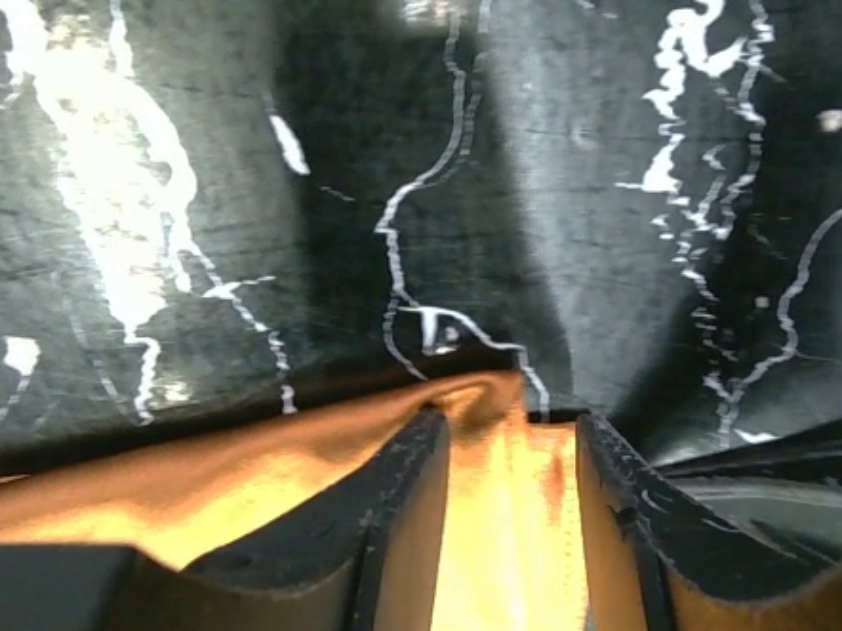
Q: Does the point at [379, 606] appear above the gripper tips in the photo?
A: No.
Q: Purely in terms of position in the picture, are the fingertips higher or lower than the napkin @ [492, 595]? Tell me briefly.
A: In the picture, the fingertips appear higher than the napkin @ [492, 595].
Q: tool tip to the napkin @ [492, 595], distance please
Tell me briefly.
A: Something like 4.8 cm.
